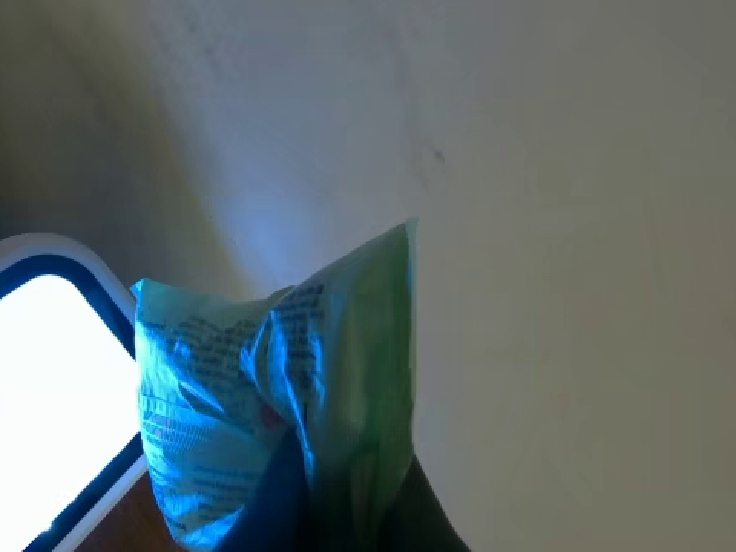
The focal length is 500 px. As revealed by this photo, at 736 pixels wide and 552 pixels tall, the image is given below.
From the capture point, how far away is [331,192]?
0.18m

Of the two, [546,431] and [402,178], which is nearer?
[402,178]

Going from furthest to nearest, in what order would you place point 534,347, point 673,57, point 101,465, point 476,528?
point 476,528 > point 534,347 > point 101,465 > point 673,57

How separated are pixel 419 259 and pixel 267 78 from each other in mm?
83

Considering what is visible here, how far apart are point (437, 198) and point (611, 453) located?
124 millimetres

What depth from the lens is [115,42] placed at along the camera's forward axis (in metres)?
0.17

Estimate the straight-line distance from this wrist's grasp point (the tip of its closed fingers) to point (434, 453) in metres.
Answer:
0.14

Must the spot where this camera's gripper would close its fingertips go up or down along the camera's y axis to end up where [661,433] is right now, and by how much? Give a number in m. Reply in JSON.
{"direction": "down", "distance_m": 0.025}

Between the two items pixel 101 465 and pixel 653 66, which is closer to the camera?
pixel 653 66

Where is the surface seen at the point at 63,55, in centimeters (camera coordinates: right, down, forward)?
(-11.5, -8.3, 18.0)

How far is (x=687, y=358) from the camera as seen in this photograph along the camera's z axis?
0.18 meters

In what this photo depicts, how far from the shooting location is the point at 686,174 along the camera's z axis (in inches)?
5.97

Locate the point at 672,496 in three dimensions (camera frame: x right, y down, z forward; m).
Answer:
(0.121, 0.088, 0.203)

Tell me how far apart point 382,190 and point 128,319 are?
0.10 m

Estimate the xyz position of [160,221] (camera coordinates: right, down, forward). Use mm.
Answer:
(-87, -23, 203)

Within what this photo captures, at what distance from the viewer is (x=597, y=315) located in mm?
177

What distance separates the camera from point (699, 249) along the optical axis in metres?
0.16

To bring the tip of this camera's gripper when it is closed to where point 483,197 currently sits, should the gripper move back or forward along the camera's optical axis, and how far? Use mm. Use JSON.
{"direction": "forward", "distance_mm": 76}

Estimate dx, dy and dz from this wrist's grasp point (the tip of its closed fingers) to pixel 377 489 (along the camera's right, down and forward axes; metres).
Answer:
(0.007, -0.005, -0.025)

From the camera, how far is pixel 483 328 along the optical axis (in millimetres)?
192

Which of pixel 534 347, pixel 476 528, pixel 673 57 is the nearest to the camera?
pixel 673 57

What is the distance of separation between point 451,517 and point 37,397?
0.610ft

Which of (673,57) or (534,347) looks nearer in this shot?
(673,57)

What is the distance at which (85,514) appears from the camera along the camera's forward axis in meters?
0.15

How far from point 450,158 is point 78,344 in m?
0.14

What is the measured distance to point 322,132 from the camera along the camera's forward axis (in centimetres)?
17.3

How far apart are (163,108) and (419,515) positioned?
0.17 meters
